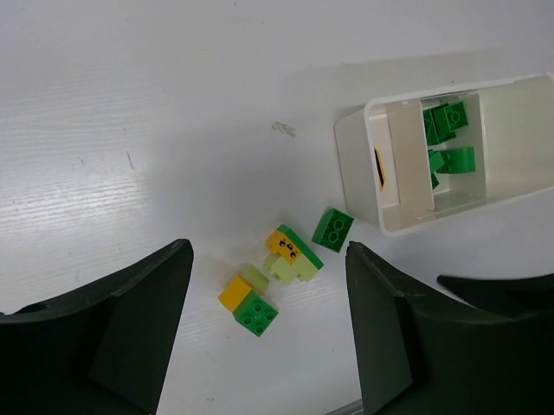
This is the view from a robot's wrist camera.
Taking 38 centimeters as the threshold, is the point at [421, 258] beyond it from the camera? True or false?
true

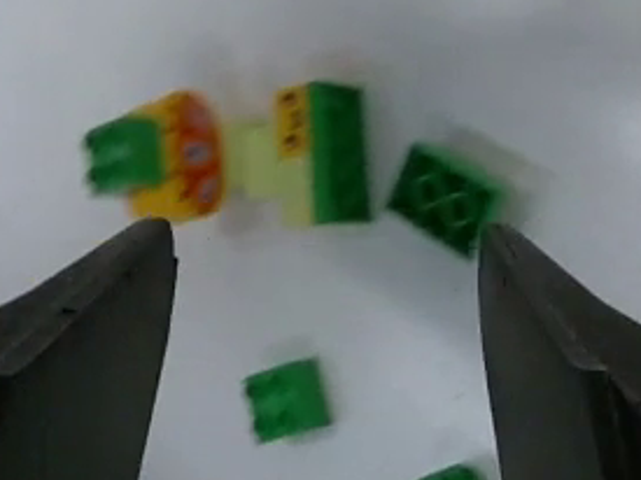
Taking 6 centimeters as the threshold, is the point at [134, 464] beyond it from the camera? True or false?
true

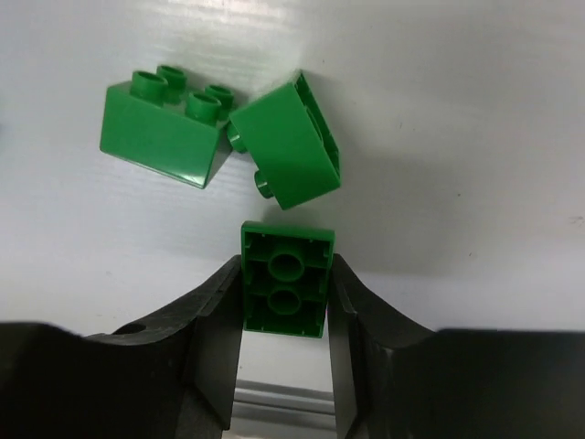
Taking 6.5 centimeters as the threshold, is the point at [237, 120] beyond it from the camera? True or false?
true

